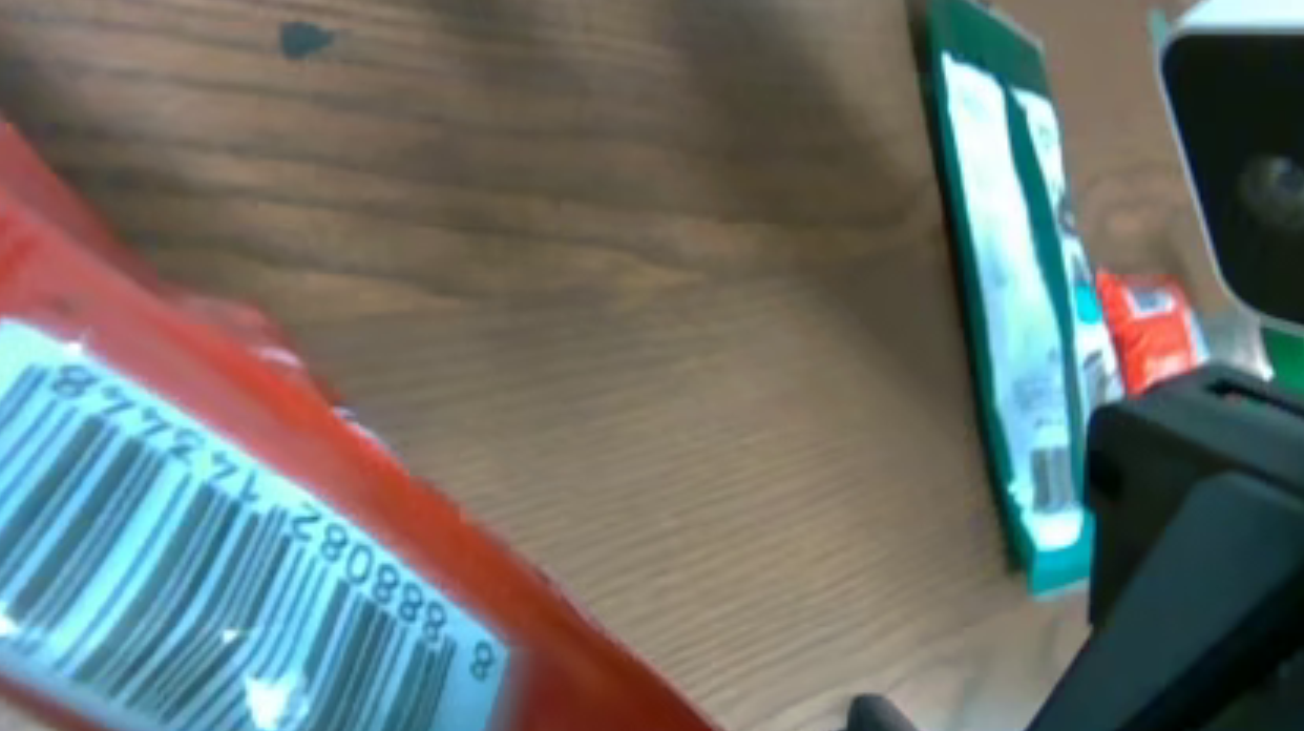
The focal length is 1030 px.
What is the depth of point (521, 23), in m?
0.335
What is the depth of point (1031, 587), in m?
0.481
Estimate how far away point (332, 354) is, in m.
0.265
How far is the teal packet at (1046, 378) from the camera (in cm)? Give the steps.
Actual size ≈ 30.2 cm
Edges: (984, 3), (1081, 584)
Size in pixels = √((1081 − 984)² + (584 − 3)²) = 589 px
Depth = focal length × actual size ÷ size in pixels = 1030 × 30.2 ÷ 589 = 52.8 cm
